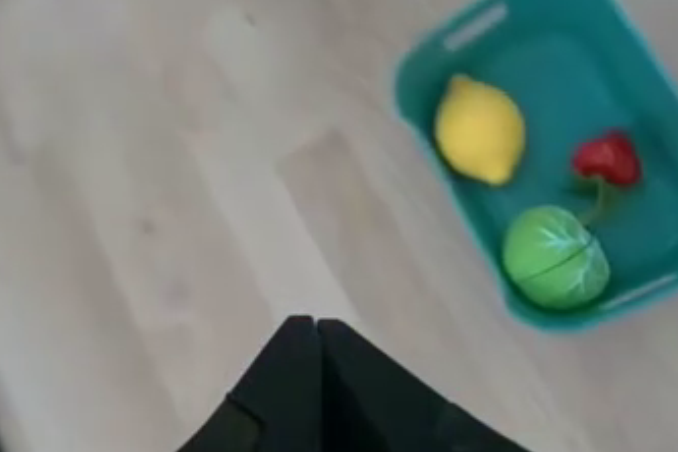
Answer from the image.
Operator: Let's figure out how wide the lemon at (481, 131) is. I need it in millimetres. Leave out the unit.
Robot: 46
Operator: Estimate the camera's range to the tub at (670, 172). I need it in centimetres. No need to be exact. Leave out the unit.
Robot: 31
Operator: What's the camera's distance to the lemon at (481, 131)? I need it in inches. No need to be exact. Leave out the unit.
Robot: 12
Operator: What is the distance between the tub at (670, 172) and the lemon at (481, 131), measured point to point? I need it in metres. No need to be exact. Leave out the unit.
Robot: 0.09
